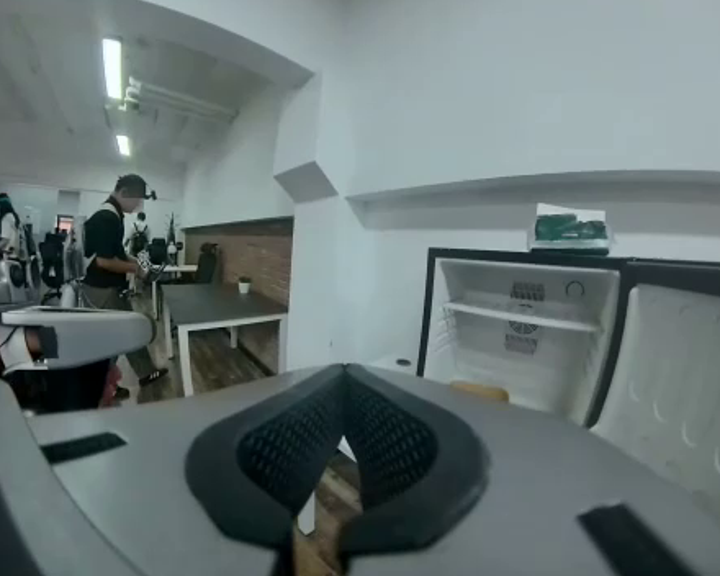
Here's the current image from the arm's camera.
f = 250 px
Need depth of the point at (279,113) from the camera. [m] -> 1.758 meters
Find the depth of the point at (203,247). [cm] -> 326.0 centimeters
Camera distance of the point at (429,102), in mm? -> 787 millimeters
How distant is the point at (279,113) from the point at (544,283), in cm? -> 226.0 centimeters
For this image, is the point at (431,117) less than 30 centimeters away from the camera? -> No
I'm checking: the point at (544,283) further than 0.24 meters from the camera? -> Yes
